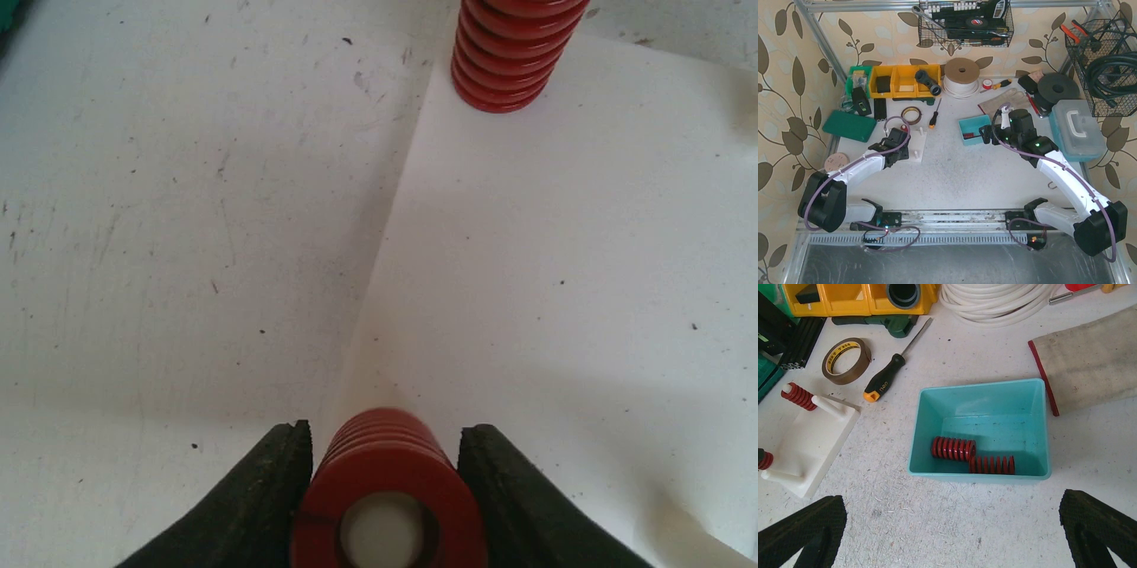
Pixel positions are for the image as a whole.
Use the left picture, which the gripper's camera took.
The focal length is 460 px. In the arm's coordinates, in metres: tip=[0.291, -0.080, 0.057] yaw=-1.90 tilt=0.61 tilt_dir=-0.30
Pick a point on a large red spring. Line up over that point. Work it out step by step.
Large red spring: at (391, 479)
Going straight down, the gripper lands at: (389, 451)
Gap right in the picture ≈ 0.001 m
Gap up in the picture ≈ -0.001 m
Picture right, in the arm's axes = (cos(yaw), sin(yaw)) = (cos(-1.90), sin(-1.90)) = (-0.323, -0.946)
Picture up, in the arm's axes = (-sin(yaw), cos(yaw)) = (0.946, -0.323)
Move = gap right × picture right + gap up × picture up = 0.001 × (-0.323, -0.946) + (-0.001) × (0.946, -0.323) = (-0.001, -0.001) m
New position = tip + move = (0.291, -0.080) + (-0.001, -0.001) = (0.290, -0.081) m
Distance to move = √((-0.001)² + (-0.001)²) = 0.001 m
Lined up to begin with (within 0.02 m)? 0.001 < 0.02, so yes
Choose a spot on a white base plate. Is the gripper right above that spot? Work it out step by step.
White base plate: at (570, 296)
Going straight down, the gripper lands at: (389, 451)
Gap right in the picture ≈ 0.052 m
Gap up in the picture ≈ 0.037 m
Picture right, in the arm's axes = (cos(yaw), sin(yaw)) = (cos(-1.90), sin(-1.90)) = (-0.323, -0.946)
Picture up, in the arm's axes = (-sin(yaw), cos(yaw)) = (0.946, -0.323)
Move = gap right × picture right + gap up × picture up = 0.052 × (-0.323, -0.946) + 0.037 × (0.946, -0.323) = (0.018, -0.061) m
New position = tip + move = (0.291, -0.080) + (0.018, -0.061) = (0.309, -0.141) m
Distance to move = √(0.018² + (-0.061)²) = 0.064 m
Lined up (within 0.02 m)? 0.064 ≥ 0.02, so no
